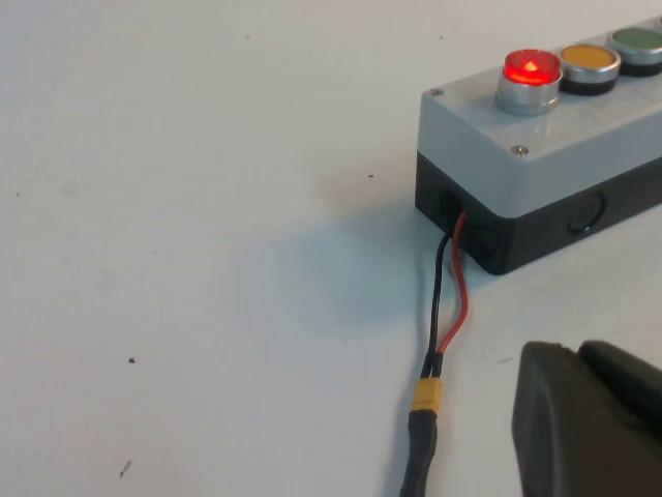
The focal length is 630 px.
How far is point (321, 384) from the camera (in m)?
0.265
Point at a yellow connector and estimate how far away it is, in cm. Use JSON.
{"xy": [428, 387], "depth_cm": 25.3}
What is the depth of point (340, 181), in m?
0.369
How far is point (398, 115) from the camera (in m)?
0.416
